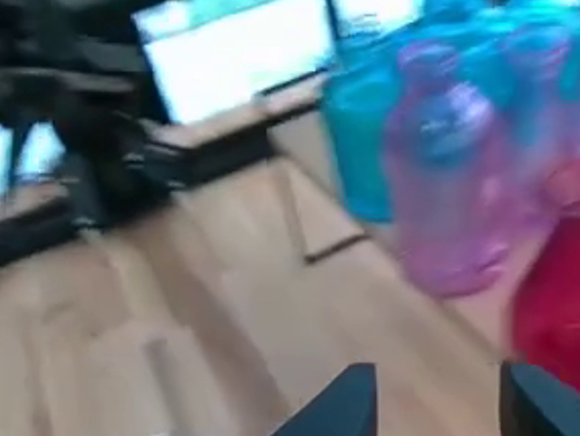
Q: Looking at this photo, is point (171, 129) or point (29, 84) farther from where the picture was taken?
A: Point (171, 129).
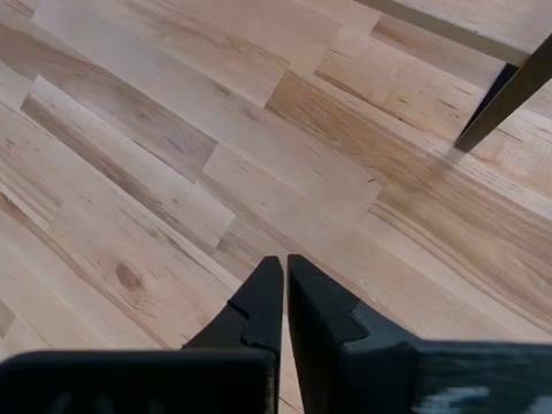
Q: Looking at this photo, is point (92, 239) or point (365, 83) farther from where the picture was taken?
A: Point (92, 239).
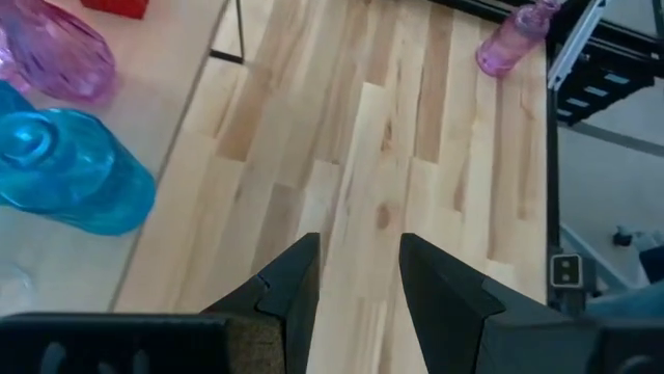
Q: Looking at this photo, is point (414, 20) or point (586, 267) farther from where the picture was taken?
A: Point (414, 20).
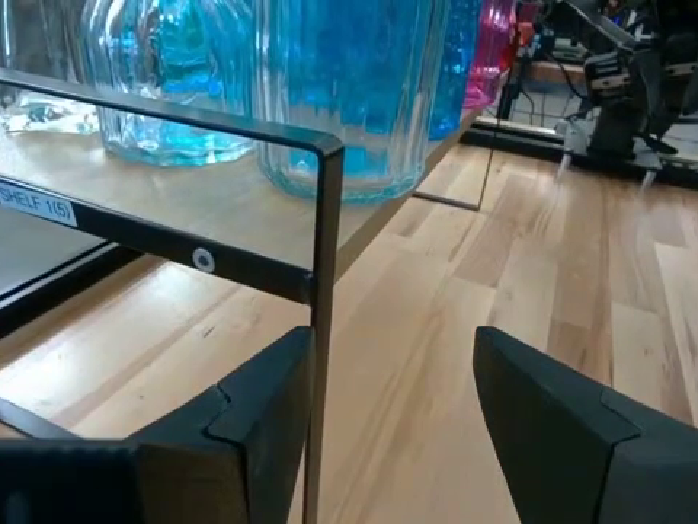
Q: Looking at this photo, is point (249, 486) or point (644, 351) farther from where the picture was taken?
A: Point (644, 351).
